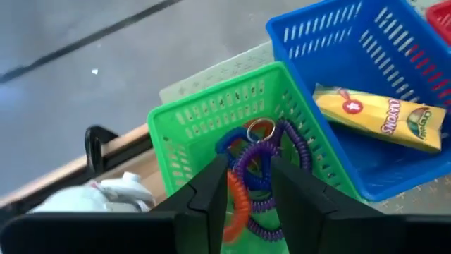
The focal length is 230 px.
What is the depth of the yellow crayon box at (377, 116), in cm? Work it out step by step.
Physical size ≈ 3.6 cm
Edges: (374, 137), (382, 95)
Size in the image = sqrt((382 - 374)^2 + (137 - 95)^2) = 43 px
Depth = focal length * physical size / size in the image = 230 * 3.6 / 43 = 19.3 cm
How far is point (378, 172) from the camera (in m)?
0.185
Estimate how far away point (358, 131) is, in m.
0.188
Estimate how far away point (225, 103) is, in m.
0.187
